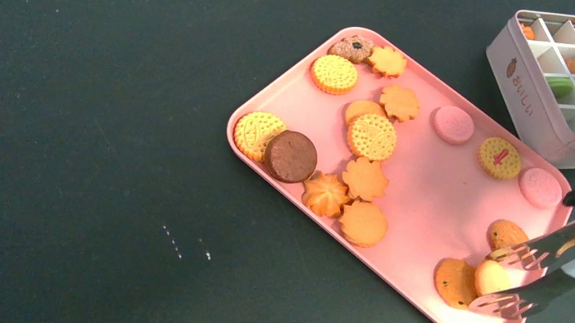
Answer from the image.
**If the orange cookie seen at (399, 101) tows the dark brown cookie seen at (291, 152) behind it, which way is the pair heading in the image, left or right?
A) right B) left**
A

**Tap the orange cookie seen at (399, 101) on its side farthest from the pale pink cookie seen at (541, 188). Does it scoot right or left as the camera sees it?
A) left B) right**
B

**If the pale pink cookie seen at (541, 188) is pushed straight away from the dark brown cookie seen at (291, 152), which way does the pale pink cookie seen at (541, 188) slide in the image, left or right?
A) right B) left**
A

